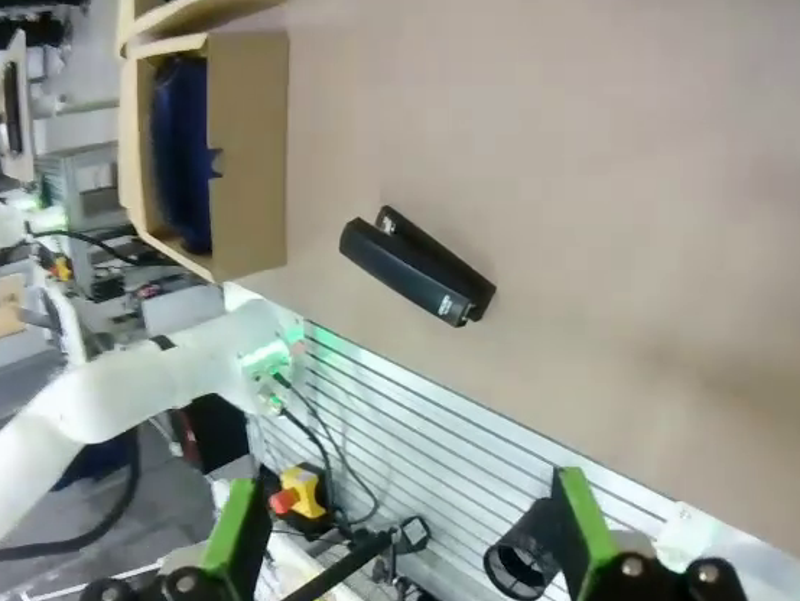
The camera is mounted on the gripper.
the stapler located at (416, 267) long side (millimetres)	119
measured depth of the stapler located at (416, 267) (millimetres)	362
